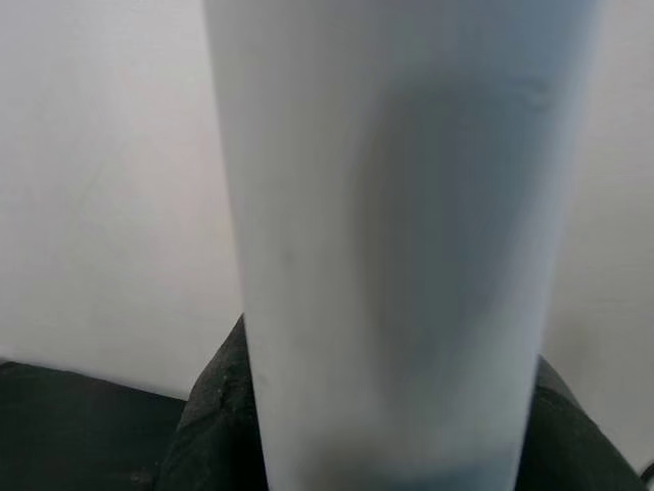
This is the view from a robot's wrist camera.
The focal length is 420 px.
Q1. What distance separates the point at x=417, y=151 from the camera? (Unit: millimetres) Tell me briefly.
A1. Along the camera's viewing axis, the point at x=417, y=151 is 58 mm out.

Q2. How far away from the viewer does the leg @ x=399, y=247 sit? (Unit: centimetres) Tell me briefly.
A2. From the lens, the leg @ x=399, y=247 is about 6.0 cm away.

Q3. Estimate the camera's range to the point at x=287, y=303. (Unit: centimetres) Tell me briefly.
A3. From the lens, the point at x=287, y=303 is about 6.3 cm away.

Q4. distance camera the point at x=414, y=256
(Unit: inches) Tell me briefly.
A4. The point at x=414, y=256 has a depth from the camera of 2.4 in.

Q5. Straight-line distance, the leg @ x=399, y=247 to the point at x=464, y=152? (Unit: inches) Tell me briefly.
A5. Going straight from the leg @ x=399, y=247 to the point at x=464, y=152 covers 0.7 in.

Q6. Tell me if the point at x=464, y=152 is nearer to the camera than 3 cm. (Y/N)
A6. N

